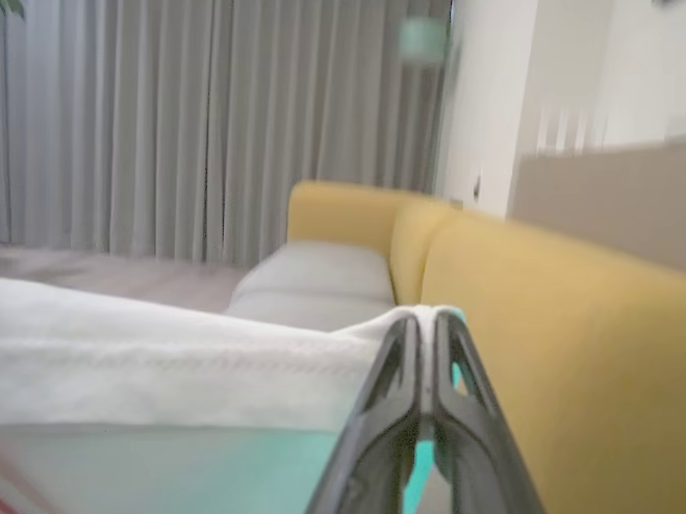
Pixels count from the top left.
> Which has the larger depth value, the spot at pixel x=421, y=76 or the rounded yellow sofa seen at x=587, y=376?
The spot at pixel x=421, y=76.
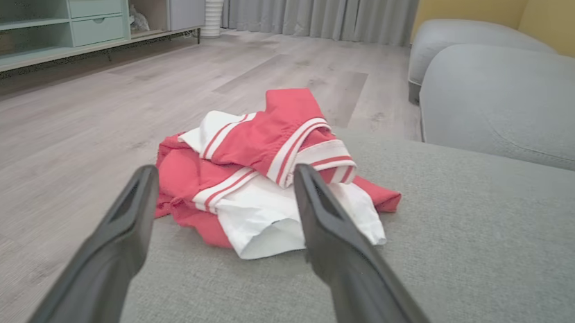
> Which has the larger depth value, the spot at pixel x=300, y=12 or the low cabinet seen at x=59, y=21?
The spot at pixel x=300, y=12.
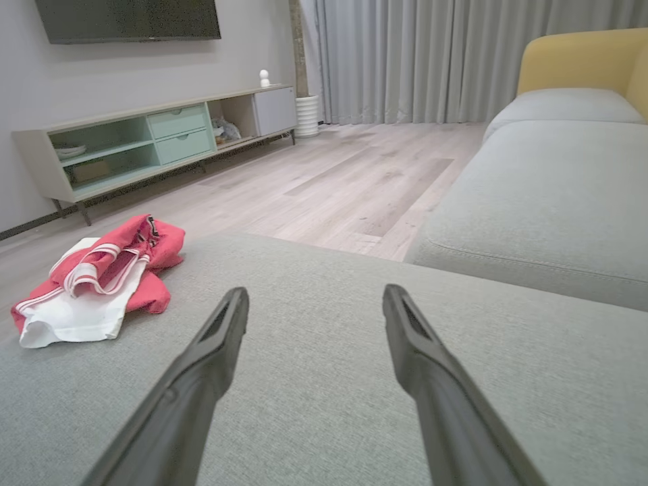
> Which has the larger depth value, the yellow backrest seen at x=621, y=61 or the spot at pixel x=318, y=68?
The spot at pixel x=318, y=68.
